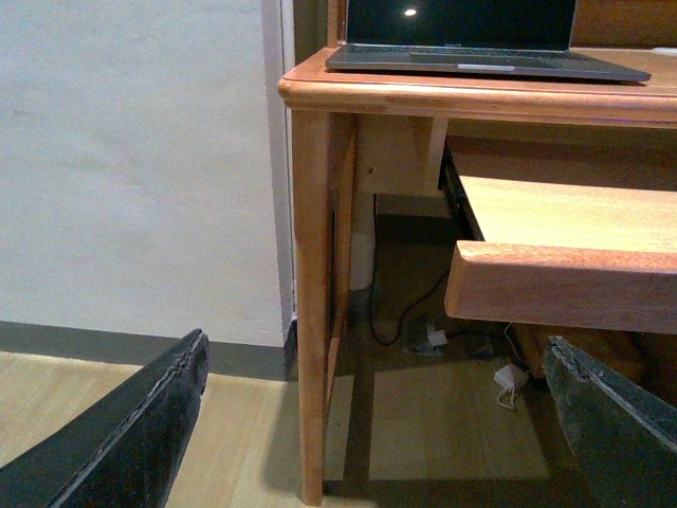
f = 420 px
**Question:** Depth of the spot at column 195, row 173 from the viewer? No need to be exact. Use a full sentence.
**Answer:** From the viewpoint of this photo, the spot at column 195, row 173 is 73 centimetres away.

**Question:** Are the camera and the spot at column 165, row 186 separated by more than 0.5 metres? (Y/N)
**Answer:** Y

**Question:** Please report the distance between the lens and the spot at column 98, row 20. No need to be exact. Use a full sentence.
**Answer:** The range from the camera to the spot at column 98, row 20 is 62 centimetres.

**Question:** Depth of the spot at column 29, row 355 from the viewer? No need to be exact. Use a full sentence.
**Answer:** The spot at column 29, row 355 sits 100 centimetres from the camera.

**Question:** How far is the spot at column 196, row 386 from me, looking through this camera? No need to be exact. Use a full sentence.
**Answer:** From the viewpoint of this photo, the spot at column 196, row 386 is 9 centimetres away.

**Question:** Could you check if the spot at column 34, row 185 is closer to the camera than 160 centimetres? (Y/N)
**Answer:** Y

